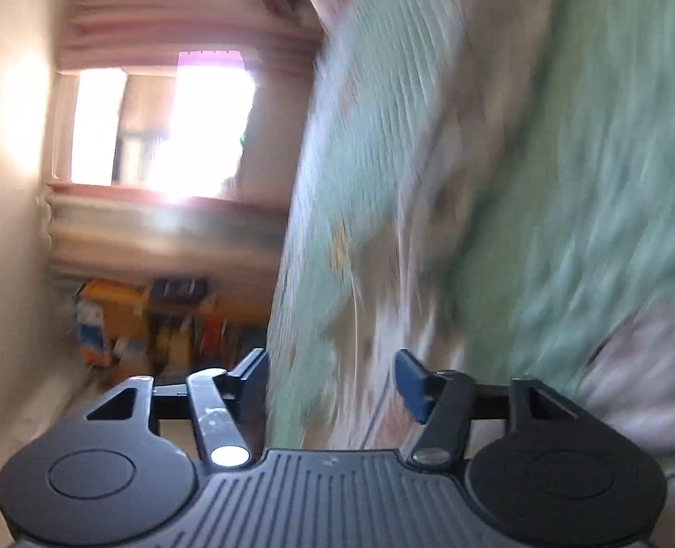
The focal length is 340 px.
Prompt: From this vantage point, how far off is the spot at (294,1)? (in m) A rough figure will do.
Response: Depth: 1.56 metres.

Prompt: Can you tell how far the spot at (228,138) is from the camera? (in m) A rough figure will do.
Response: The camera is 2.27 metres from the spot at (228,138).

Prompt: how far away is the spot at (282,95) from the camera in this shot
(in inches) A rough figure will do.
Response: 80 inches, roughly.

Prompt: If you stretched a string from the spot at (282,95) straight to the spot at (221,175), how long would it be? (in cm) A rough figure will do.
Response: 73 centimetres

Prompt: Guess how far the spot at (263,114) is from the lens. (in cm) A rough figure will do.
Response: Looks like 209 centimetres.

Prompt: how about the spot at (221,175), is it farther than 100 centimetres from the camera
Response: Yes.

